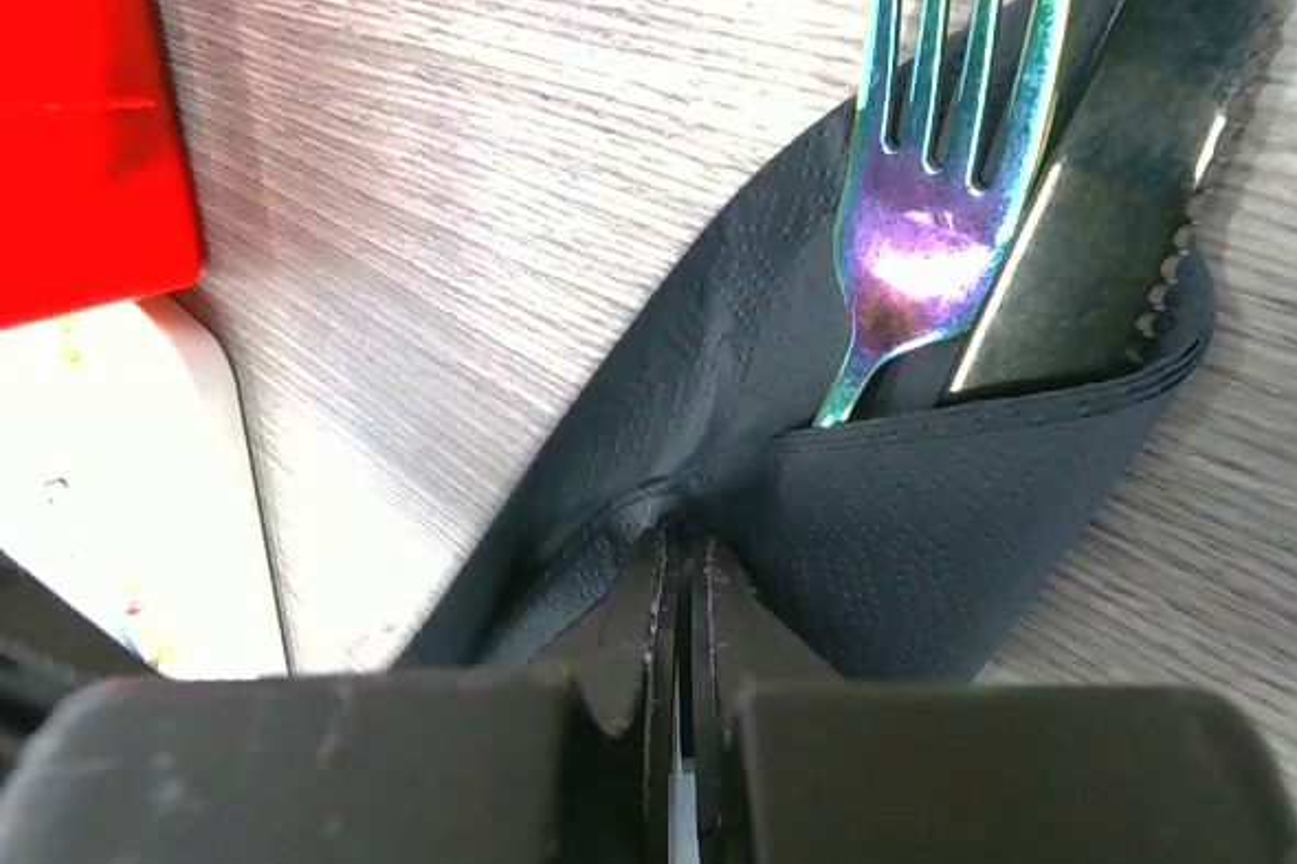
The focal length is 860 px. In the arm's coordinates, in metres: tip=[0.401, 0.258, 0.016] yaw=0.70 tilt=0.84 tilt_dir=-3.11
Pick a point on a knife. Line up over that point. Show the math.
Knife: pixel (1183, 56)
Going straight down, the gripper lands at: (713, 543)
Gap right in the picture ≈ 0.064 m
Gap up in the picture ≈ 0.078 m
Picture right, in the arm's axes = (cos(yaw), sin(yaw)) = (cos(0.70), sin(0.70)) = (0.765, 0.644)
Picture up, in the arm's axes = (-sin(yaw), cos(yaw)) = (-0.644, 0.765)
Move = gap right × picture right + gap up × picture up = 0.064 × (0.765, 0.644) + 0.078 × (-0.644, 0.765) = (-0.001, 0.101) m
Target = tip + move = (0.401, 0.258) + (-0.001, 0.101) = (0.400, 0.359) m
Distance to move = √((-0.001)² + 0.101²) = 0.101 m
Lined up before the move (within 0.02 m)? 0.101 ≥ 0.02, so no
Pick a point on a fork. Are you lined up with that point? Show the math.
Fork: pixel (926, 227)
Going straight down, the gripper lands at: (713, 543)
Gap right in the picture ≈ 0.040 m
Gap up in the picture ≈ 0.059 m
Picture right, in the arm's axes = (cos(yaw), sin(yaw)) = (cos(0.70), sin(0.70)) = (0.765, 0.644)
Picture up, in the arm's axes = (-sin(yaw), cos(yaw)) = (-0.644, 0.765)
Move = gap right × picture right + gap up × picture up = 0.040 × (0.765, 0.644) + 0.059 × (-0.644, 0.765) = (-0.007, 0.071) m
Target = tip + move = (0.401, 0.258) + (-0.007, 0.071) = (0.394, 0.329) m
Distance to move = √((-0.007)² + 0.071²) = 0.071 m
Lined up (within 0.02 m)? 0.071 ≥ 0.02, so no
